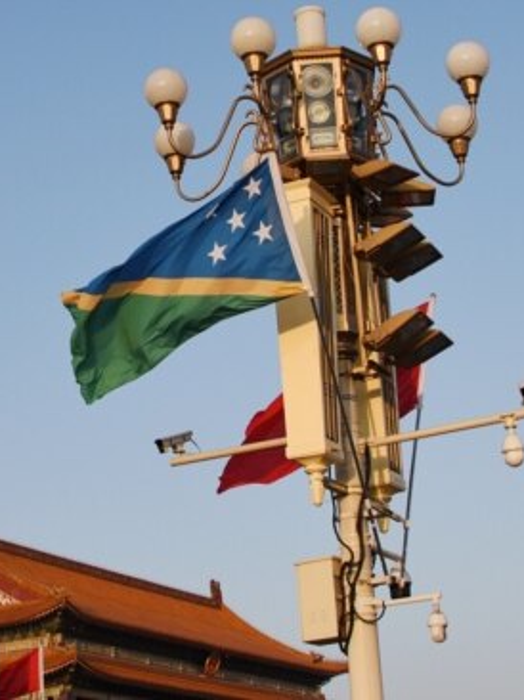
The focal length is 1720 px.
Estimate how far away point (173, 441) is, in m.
15.039
